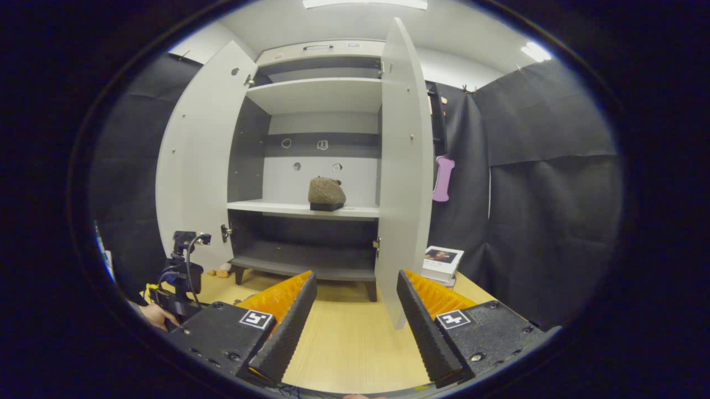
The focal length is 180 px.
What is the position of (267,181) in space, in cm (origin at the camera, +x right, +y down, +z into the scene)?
(-38.2, -9.0, 70.7)

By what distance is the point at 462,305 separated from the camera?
74mm

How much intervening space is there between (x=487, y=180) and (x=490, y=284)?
77.4 centimetres

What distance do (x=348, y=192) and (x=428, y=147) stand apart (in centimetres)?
52.8

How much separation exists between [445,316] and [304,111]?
0.823 m

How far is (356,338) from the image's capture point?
0.927ft

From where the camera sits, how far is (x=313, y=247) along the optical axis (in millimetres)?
624

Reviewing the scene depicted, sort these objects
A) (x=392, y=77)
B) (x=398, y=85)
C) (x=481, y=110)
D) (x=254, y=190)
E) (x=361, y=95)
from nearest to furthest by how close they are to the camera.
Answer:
(x=398, y=85)
(x=392, y=77)
(x=361, y=95)
(x=254, y=190)
(x=481, y=110)

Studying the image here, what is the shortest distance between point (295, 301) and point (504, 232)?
1.167 meters

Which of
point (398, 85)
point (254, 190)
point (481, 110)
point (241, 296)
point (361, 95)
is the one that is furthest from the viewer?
point (481, 110)

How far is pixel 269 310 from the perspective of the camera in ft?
0.256

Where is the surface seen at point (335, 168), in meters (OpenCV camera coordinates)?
(-0.080, -0.143, 0.705)

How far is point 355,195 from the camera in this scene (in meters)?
0.712

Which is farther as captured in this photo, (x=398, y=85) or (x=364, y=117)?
(x=364, y=117)

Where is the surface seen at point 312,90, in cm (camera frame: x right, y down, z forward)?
(-14.3, -42.3, 49.1)

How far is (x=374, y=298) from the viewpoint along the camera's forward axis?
448mm

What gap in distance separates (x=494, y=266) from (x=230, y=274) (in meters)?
1.411

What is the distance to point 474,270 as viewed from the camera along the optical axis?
3.050 feet

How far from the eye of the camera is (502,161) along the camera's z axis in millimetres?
773

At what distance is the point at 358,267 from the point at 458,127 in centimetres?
107.5

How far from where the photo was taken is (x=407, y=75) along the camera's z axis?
0.718 feet

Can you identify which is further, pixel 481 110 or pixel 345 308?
pixel 481 110

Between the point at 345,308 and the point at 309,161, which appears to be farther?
the point at 309,161
